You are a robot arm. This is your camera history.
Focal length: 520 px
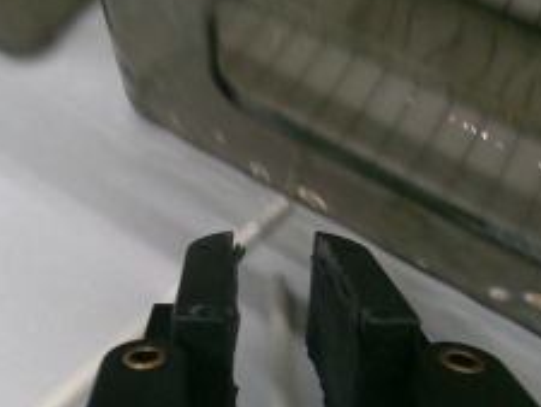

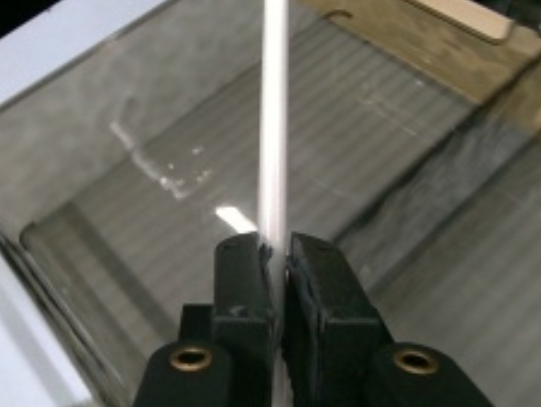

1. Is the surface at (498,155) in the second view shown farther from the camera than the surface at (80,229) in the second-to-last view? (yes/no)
Yes
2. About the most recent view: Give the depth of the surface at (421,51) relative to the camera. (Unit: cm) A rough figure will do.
Approximately 33 centimeters
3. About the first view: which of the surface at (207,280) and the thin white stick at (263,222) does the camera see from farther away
The thin white stick at (263,222)
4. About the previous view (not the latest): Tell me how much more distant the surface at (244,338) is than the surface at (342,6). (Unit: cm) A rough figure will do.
Approximately 4 centimeters
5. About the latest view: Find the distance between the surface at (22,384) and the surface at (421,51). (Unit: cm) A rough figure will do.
Approximately 29 centimeters
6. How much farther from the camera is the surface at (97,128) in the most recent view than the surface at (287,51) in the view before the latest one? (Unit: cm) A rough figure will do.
18 centimeters
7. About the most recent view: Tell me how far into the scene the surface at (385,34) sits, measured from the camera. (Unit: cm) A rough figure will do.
Approximately 34 centimeters
